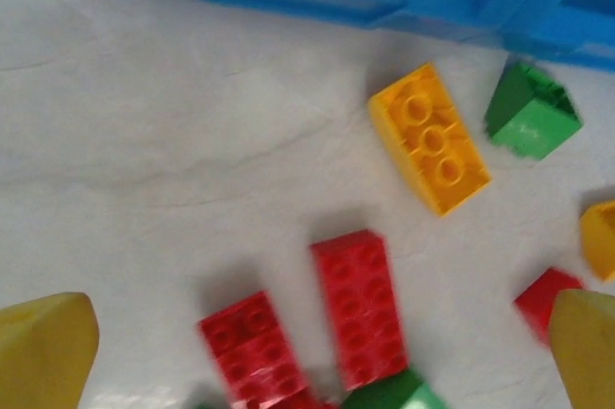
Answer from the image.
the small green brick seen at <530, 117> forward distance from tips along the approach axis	13.0 centimetres
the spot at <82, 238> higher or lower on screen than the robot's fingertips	higher
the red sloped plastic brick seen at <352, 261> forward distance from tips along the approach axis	9.2 centimetres
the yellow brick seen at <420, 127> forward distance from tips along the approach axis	12.1 centimetres
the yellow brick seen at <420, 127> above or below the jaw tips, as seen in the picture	above
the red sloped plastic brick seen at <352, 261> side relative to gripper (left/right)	right
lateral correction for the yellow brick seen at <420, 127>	right
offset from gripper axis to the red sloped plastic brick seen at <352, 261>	right 1.5 centimetres, down 6.4 centimetres
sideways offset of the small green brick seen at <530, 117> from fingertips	right 9.9 centimetres
